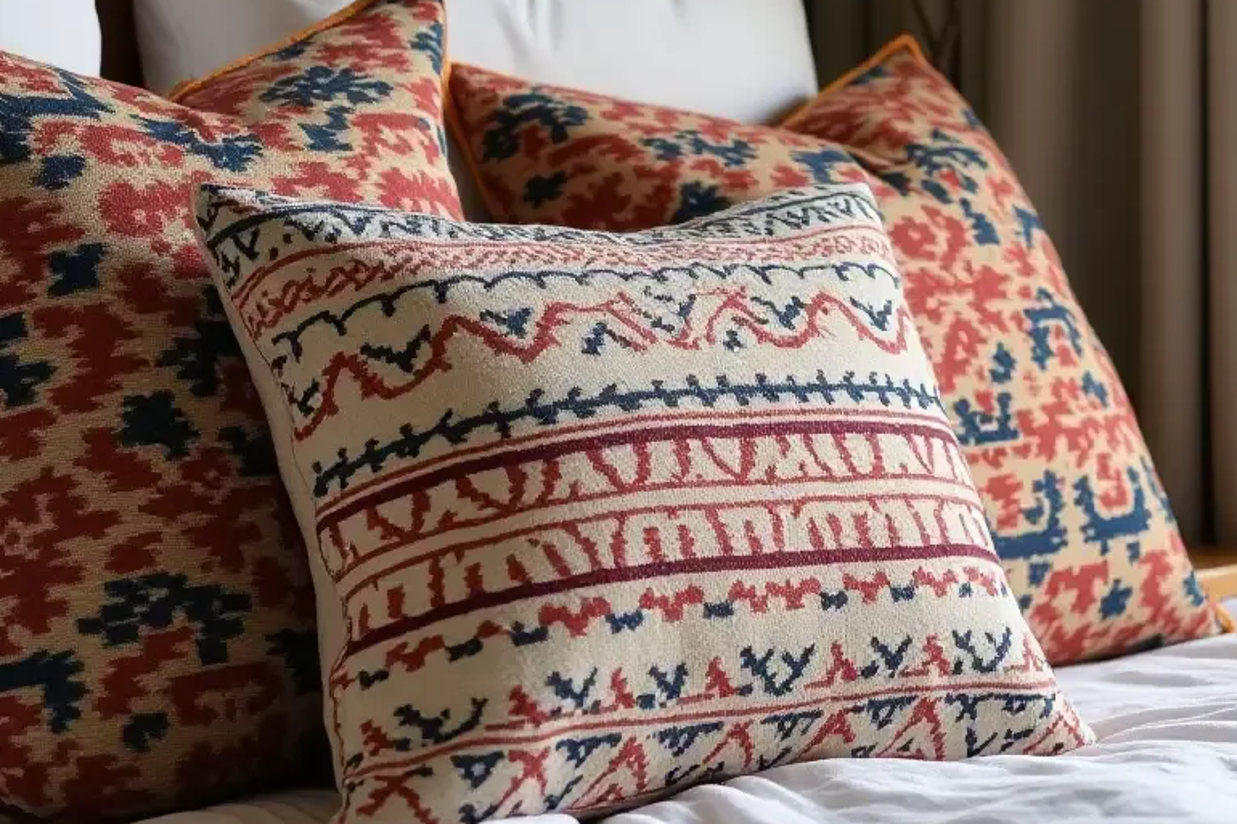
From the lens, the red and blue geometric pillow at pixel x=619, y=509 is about 6 feet away.
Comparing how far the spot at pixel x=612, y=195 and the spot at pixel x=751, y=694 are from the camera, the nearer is the spot at pixel x=751, y=694.
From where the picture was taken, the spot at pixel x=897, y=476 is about 7 feet away.
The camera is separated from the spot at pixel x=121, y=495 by 6 feet.
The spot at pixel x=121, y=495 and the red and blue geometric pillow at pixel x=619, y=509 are 1 foot apart.
